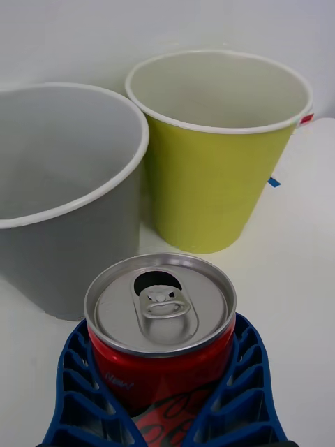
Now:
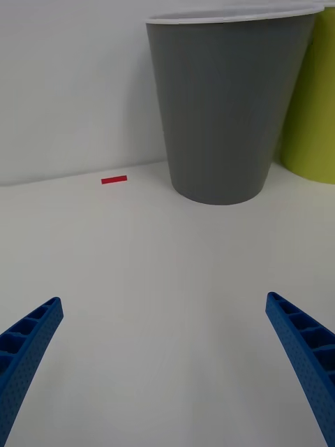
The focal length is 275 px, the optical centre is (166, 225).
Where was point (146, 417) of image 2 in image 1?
out of view
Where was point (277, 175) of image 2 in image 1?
[149, 250]
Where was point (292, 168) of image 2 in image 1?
[163, 238]
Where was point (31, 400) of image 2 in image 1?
out of view
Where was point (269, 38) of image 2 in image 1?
[76, 220]
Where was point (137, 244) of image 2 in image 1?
out of view
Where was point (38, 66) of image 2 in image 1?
out of view
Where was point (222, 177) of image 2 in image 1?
[81, 306]
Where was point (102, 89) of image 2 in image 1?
out of view
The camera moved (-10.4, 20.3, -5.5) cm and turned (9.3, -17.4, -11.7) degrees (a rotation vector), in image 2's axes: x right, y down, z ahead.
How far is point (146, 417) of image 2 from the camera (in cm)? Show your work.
Match in image 1: out of view, so can't triangulate
Estimated depth ~ 20.3 cm
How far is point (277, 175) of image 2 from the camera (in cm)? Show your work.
Match in image 1: (149, 250)
Lens distortion: small
Without the rotation = (149, 250) rotated by (-9.3, 17.4, 11.7) degrees = (224, 302)
Shift in y = 302 - 175 = 127 px
Pixels from centre = 302 - 225 = 77 px
Depth = (focal length * move down - pixels from centre * move ahead) / shift = (275 * 20.3 - 77 * (-5.5)) / 127 = (5582.5 - (-423.5)) / 127 = 6006 / 127 = 47.3 cm
